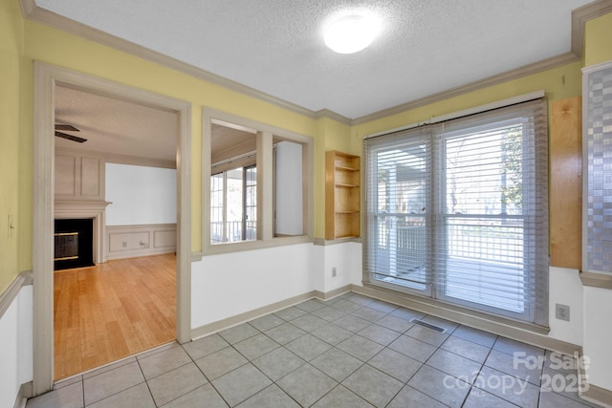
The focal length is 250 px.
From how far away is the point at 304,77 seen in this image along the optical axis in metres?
2.61

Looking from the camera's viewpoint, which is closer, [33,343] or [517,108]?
[33,343]

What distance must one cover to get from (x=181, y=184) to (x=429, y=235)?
277 centimetres

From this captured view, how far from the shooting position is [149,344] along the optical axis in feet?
7.87

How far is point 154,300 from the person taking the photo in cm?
355

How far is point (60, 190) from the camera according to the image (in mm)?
5500

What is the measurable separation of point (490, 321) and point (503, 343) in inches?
9.3

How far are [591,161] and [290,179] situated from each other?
3502mm

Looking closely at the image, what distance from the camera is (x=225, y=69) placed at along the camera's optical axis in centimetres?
244

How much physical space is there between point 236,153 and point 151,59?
3216 millimetres

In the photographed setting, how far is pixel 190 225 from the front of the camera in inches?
95.6

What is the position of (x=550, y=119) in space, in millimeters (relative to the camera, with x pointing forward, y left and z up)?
(2213, -2126, 732)

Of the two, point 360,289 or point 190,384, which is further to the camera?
point 360,289

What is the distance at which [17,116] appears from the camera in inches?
63.1

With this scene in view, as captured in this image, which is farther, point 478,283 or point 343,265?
point 343,265

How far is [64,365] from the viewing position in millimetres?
2057

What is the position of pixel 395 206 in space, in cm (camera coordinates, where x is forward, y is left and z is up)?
(337, -118, -4)

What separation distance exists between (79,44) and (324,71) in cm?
195

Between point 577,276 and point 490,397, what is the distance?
51.9 inches

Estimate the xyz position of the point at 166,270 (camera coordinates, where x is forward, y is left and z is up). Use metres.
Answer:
(5.20, 2.84, -1.37)

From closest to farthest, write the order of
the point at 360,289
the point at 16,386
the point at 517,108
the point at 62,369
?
1. the point at 16,386
2. the point at 62,369
3. the point at 517,108
4. the point at 360,289

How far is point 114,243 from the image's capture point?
6.25 meters

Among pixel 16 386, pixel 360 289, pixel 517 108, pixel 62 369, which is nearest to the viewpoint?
pixel 16 386
